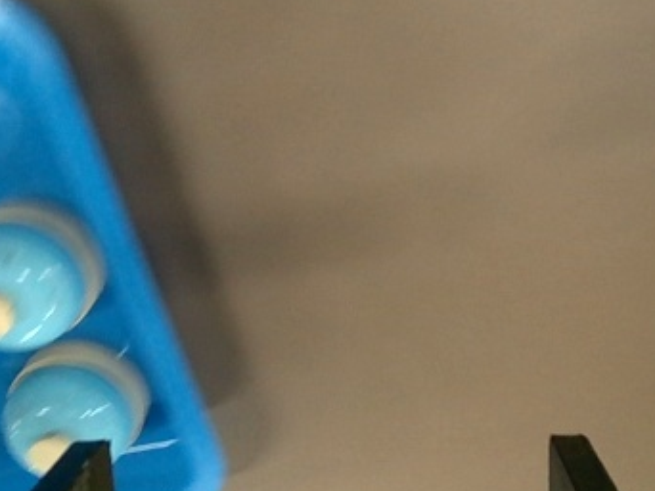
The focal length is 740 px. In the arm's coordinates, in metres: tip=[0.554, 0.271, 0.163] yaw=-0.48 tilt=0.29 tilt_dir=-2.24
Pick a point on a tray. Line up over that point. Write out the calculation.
Tray: at (177, 457)
Where the gripper would land: (371, 168)
Error right in the image ≈ -0.096 m
Error up in the image ≈ -0.146 m
Image right, in the arm's axes = (cos(yaw), sin(yaw)) = (cos(-0.48), sin(-0.48)) = (0.887, -0.462)
Image up, in the arm's axes = (-sin(yaw), cos(yaw)) = (0.462, 0.887)
Move = error right × image right + error up × image up = -0.096 × (0.887, -0.462) + (-0.146) × (0.462, 0.887) = (-0.153, -0.085) m
Goal = tip + move = (0.554, 0.271) + (-0.153, -0.085) = (0.401, 0.186) m
Distance to move = √((-0.153)² + (-0.085)²) = 0.175 m
Lined up before moving (within 0.02 m)? 0.175 ≥ 0.02, so no
